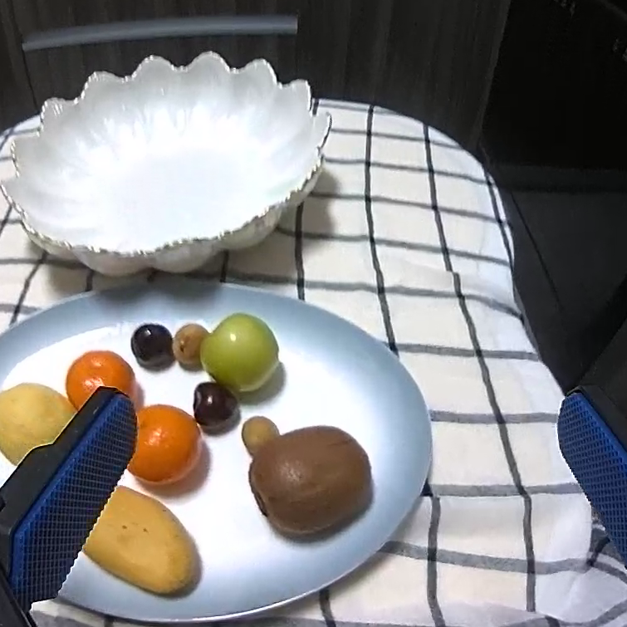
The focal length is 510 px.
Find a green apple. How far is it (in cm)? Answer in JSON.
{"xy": [241, 350], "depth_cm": 29.4}
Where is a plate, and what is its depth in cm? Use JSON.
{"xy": [389, 375], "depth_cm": 31.7}
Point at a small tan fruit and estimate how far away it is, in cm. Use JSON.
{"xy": [189, 342], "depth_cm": 31.7}
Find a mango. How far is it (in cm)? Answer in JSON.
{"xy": [144, 544], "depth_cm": 20.9}
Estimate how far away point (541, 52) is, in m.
0.79
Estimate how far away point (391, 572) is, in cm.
24.3
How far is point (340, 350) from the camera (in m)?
0.34
